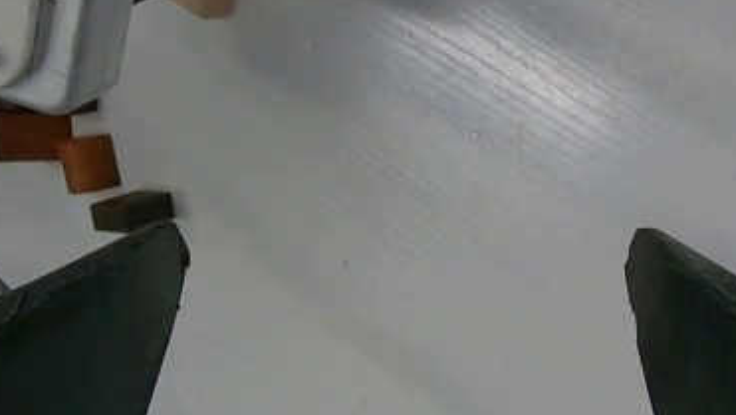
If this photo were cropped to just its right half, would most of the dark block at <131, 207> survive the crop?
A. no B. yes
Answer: A
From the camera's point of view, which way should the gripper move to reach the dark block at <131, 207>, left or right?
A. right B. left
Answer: B
